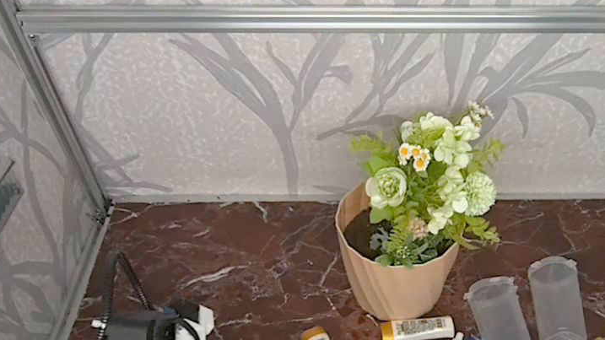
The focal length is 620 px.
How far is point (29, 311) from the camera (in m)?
1.040
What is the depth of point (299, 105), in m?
1.116
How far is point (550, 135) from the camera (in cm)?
117.1
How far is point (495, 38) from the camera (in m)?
1.016
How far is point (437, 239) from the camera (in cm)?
93.6
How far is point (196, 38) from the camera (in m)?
1.011
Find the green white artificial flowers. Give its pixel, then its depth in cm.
(437, 186), 86.1 cm
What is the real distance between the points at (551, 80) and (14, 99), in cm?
89.0
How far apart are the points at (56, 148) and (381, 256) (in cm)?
65.3
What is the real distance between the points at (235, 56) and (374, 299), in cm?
46.3
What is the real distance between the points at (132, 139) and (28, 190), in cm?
20.7
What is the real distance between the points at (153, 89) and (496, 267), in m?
0.683
